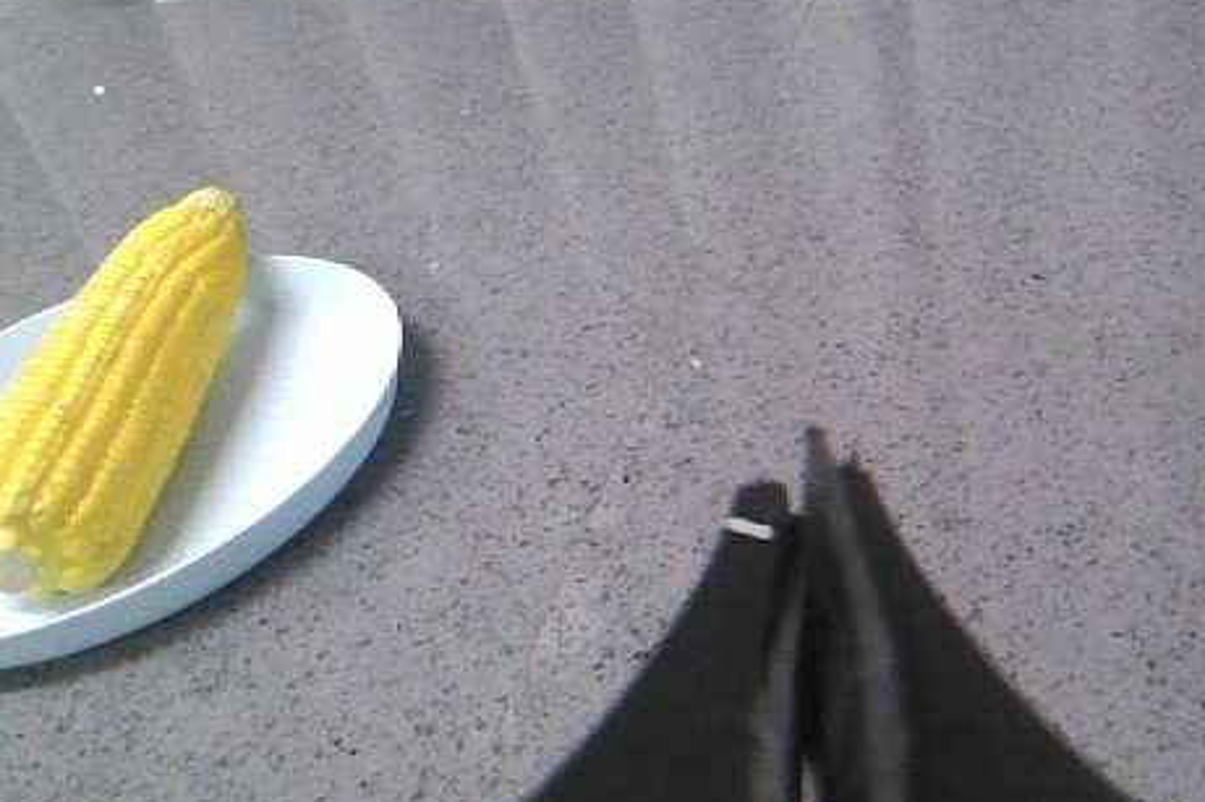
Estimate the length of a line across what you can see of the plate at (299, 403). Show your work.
Actual size ≈ 15.5 cm
Edge pixels: (29, 663), (378, 285)
Apparent size = √((378 − 29)² + (663 − 285)²) = 514 px
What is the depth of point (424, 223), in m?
0.54
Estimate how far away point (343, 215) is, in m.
0.56
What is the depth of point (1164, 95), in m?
0.53
